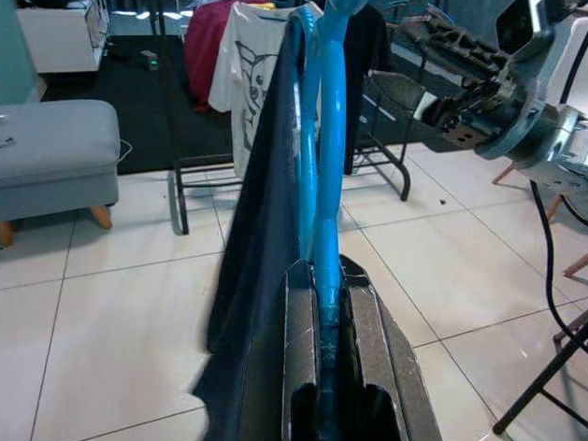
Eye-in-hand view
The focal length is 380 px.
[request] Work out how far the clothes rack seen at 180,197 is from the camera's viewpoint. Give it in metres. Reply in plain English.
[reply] The clothes rack seen at 180,197 sits 1.431 m from the camera.
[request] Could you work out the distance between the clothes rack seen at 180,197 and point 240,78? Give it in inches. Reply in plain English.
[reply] Point 240,78 lies at a distance from the clothes rack seen at 180,197 of about 19.1 in.
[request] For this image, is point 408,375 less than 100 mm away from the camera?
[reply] yes
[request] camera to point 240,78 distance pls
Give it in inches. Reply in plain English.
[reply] The estimated depth of point 240,78 from the camera is 52.3 in.
